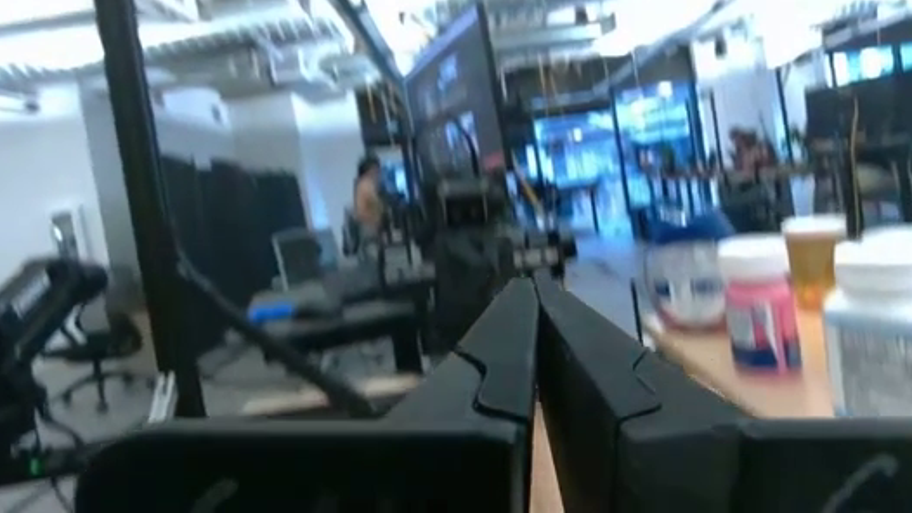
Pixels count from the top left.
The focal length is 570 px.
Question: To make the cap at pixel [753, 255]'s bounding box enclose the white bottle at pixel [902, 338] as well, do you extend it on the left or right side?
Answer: right

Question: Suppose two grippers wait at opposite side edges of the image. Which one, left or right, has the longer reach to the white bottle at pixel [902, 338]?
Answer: left

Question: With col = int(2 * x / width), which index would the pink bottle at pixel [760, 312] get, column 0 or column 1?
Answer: column 1

